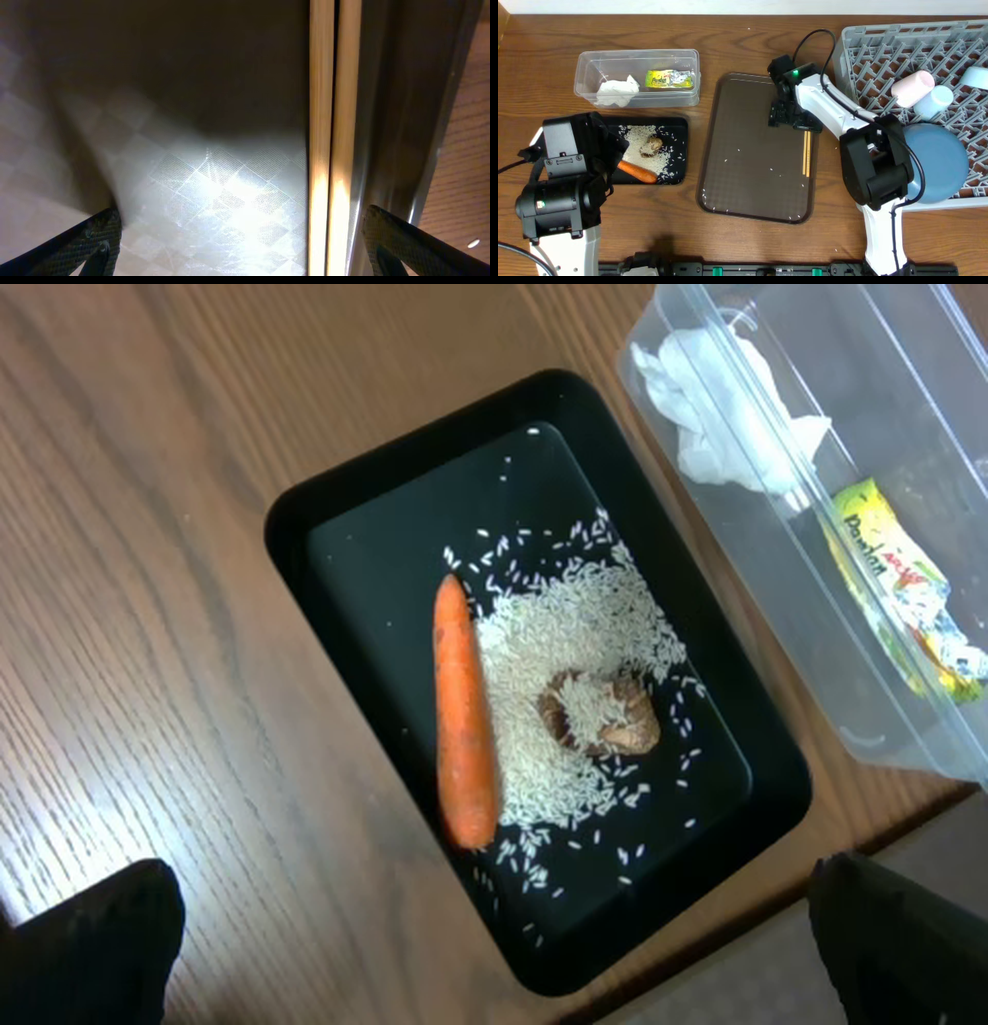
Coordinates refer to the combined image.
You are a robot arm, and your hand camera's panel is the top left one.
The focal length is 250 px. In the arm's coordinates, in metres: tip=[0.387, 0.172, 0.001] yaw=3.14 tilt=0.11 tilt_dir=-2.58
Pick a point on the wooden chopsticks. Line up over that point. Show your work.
Wooden chopsticks: pixel (329, 115)
Spot straight below the gripper: (240, 211)
Error right in the image ≈ 0.032 m
Error up in the image ≈ 0.042 m
Image right, in the arm's axes = (cos(yaw), sin(yaw)) = (cos(3.14), sin(3.14)) = (-1.000, 0.002)
Image up, in the arm's axes = (-sin(yaw), cos(yaw)) = (-0.002, -1.000)
Move = error right × image right + error up × image up = 0.032 × (-1.000, 0.002) + 0.042 × (-0.002, -1.000) = (-0.032, -0.042) m
Goal = tip + move = (0.387, 0.172) + (-0.032, -0.042) = (0.355, 0.130) m
Distance to move = √((-0.032)² + (-0.042)²) = 0.053 m
Lined up to begin with (within 0.02 m)? 0.053 ≥ 0.02, so no
